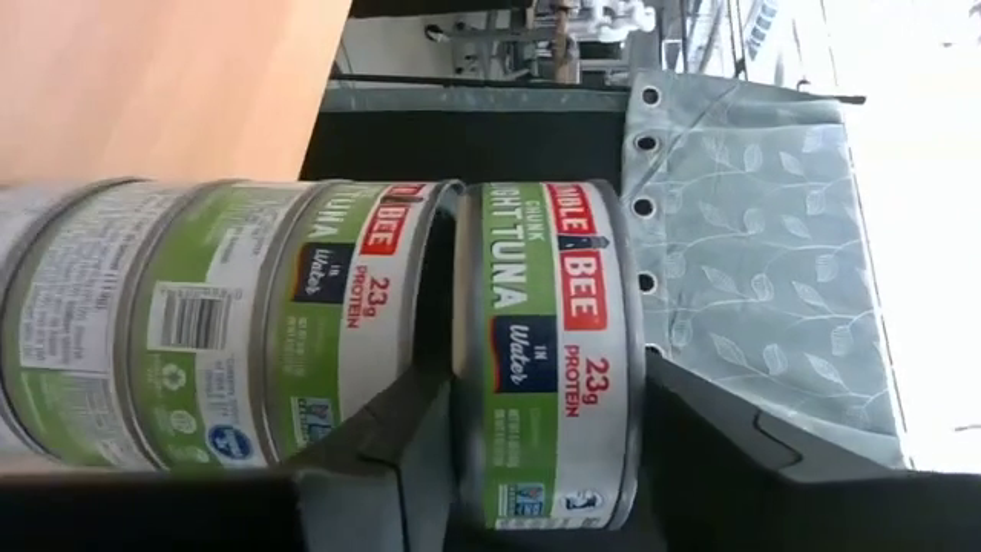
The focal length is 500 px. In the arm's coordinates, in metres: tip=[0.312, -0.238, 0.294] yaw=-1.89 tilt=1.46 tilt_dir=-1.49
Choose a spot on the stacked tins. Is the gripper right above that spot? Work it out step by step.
Stacked tins: at (385, 345)
Spot straight below the gripper: left of the picture
Offset right in the picture ≈ -0.019 m (measured parallel to the ground, though from here the point appears right of the landing spot)
Offset up in the picture ≈ 0.006 m
Picture right, in the arm's axes = (cos(yaw), sin(yaw)) = (cos(-1.89), sin(-1.89)) = (-0.314, -0.949)
Picture up, in the arm's axes = (-sin(yaw), cos(yaw)) = (0.949, -0.314)
Move = offset right · picture right + offset up · picture up = -0.019 · (-0.314, -0.949) + 0.006 · (0.949, -0.314) = (0.012, 0.016) m
Goal = tip + move = (0.312, -0.238) + (0.012, 0.016) = (0.324, -0.222) m
Distance to move = √(0.012² + 0.016²) = 0.02000 m
Lined up (within 0.02 m)? 0.02000 ≥ 0.02, so no
